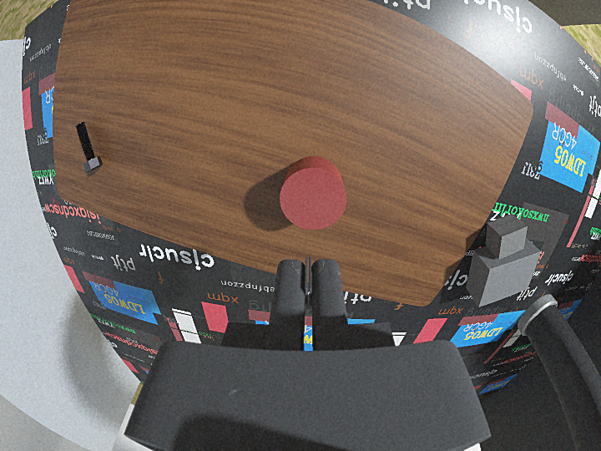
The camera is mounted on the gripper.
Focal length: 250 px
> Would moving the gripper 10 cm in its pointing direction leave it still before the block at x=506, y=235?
no
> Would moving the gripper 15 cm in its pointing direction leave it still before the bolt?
no
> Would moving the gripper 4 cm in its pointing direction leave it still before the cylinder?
yes
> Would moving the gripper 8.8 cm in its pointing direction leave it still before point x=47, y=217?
yes
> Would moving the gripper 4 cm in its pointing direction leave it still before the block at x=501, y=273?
yes
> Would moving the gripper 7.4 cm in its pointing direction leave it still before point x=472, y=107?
yes
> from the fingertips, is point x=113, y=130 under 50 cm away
yes
